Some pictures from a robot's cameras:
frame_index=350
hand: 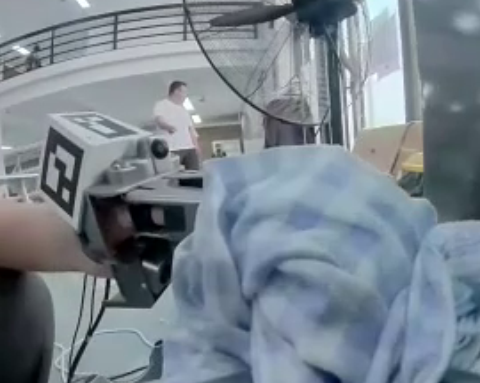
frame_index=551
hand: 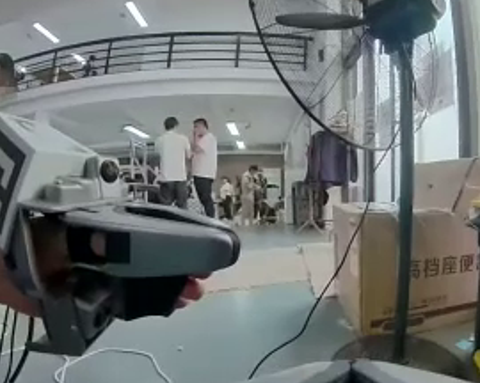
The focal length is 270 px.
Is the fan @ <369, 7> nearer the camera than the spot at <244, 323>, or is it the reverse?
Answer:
The fan @ <369, 7>
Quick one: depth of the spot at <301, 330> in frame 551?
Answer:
948 mm
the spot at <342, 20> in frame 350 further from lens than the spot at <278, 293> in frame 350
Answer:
Yes
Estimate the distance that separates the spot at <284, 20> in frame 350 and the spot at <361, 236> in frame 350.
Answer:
856 mm
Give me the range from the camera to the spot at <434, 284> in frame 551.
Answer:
739 mm
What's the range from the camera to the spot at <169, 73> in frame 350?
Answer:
4934 mm
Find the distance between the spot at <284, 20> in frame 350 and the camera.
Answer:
760 mm
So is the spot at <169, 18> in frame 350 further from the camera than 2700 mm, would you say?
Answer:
Yes
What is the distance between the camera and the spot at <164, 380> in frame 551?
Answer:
738 mm
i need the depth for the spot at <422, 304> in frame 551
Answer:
745 mm
